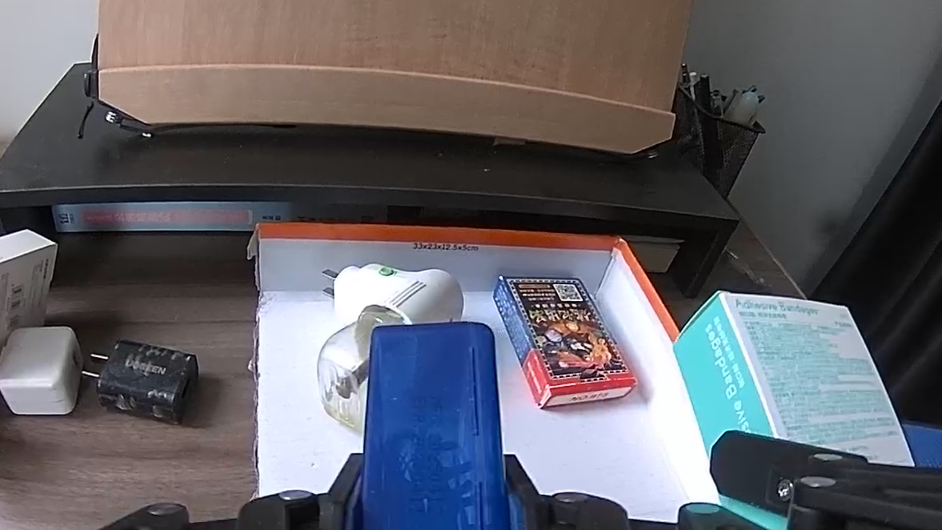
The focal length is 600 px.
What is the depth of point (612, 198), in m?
0.355
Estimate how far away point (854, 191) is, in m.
0.662
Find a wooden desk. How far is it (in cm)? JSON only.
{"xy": [34, 506], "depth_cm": 22.6}
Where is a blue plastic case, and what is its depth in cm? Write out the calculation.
Location: (430, 473)
Edges: (361, 481), (506, 479)
Apparent span = √((506 - 361)² + (481 - 479)²) = 145 px
Actual span ≈ 3.0 cm
Distance from the camera = focal length × actual span / apparent span = 600 × 3.0 / 145 = 12.4 cm
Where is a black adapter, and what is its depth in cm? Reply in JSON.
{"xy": [146, 383], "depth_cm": 26.5}
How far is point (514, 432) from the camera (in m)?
0.307
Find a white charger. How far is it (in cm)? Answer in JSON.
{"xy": [38, 369], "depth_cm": 24.7}
